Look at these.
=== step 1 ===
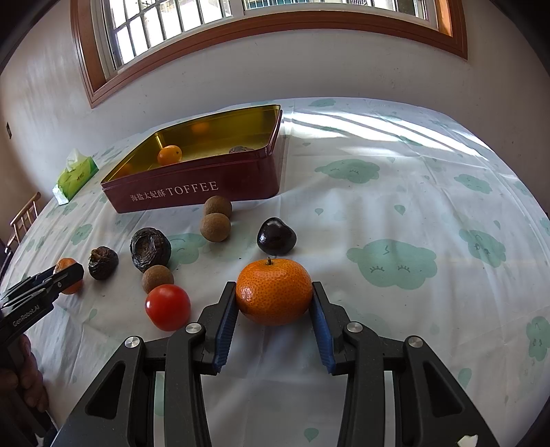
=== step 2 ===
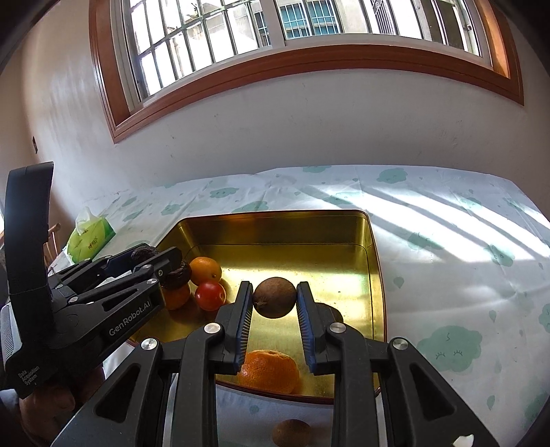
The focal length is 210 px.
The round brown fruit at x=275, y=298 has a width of 24 millimetres.
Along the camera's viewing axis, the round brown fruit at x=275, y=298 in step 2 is 110 millimetres out.
